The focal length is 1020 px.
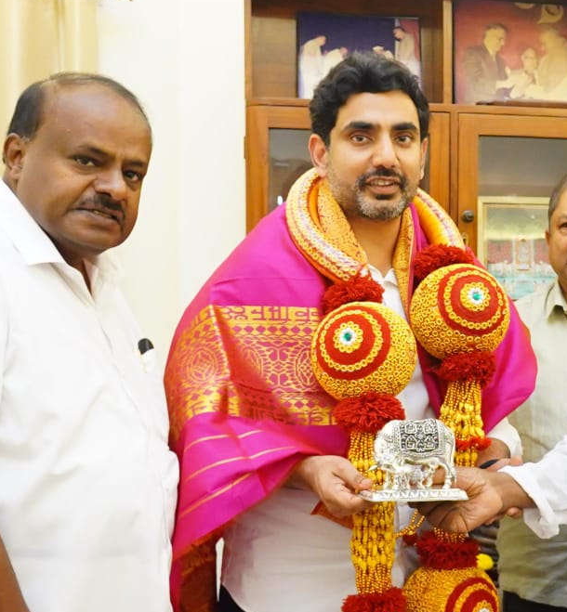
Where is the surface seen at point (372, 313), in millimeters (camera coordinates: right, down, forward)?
(149, 13, 1697)

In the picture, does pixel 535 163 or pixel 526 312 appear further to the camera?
pixel 535 163

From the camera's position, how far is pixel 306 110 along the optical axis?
2.82 metres

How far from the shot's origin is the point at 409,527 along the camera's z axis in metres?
1.81

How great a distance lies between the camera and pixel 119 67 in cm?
334

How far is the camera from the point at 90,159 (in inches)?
63.0

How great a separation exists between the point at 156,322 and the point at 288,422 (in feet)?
5.25

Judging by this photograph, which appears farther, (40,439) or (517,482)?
(517,482)

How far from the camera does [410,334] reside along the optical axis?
173 cm

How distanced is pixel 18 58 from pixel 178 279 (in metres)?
0.80

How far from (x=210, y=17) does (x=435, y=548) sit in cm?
210

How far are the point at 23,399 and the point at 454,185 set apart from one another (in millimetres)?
1725

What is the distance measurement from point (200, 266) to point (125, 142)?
1.69 metres

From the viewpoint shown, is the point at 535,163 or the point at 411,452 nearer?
the point at 411,452

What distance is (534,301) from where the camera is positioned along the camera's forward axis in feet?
8.02

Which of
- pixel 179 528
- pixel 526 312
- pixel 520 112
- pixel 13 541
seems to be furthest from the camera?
pixel 520 112

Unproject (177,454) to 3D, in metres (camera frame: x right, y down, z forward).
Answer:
(-0.19, 0.27, 1.83)

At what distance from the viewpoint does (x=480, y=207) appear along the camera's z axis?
2.94m

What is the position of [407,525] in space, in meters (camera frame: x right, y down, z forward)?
(0.23, 0.40, 1.84)

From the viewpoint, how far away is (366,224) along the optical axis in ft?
6.36

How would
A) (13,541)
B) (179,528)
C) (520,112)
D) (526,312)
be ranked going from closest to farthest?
(13,541), (179,528), (526,312), (520,112)

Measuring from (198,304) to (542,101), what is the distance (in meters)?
1.57

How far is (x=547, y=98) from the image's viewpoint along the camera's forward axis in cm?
310
